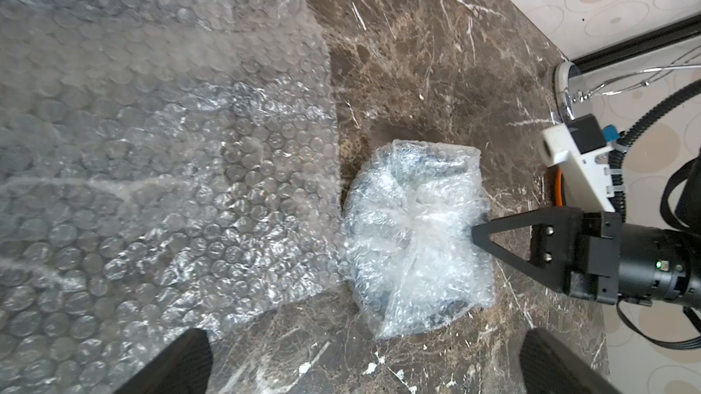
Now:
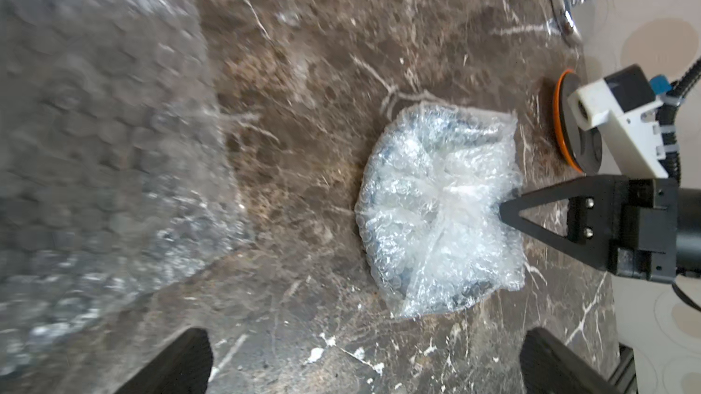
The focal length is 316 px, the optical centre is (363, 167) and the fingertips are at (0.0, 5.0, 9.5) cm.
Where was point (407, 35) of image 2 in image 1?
[446, 126]
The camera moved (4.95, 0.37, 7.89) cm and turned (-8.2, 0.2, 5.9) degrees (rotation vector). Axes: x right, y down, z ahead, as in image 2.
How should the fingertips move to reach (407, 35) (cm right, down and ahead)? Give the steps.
In image 1: (446, 126)
Lens distortion: small, but non-square pixels can throw off triangulation
Depth by eye ≈ 28.4 cm
Right of the camera ≈ 3.9 cm
Down from the camera ≈ -11.1 cm
Offset = (right, down, depth) - fingertips = (3.9, -11.1, 28.4) - (0.0, 5.0, 9.5) = (3.9, -16.1, 18.9) cm
Between the fingers? no
